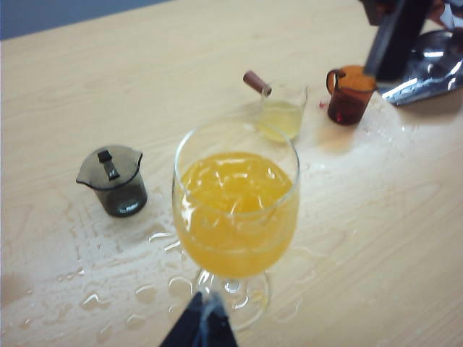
### i wonder if the cup at pixel (351,88) is wider than 6.7 centimetres
no

### how long the cup at pixel (351,88) in real life
Give it in cm.
8.1 centimetres

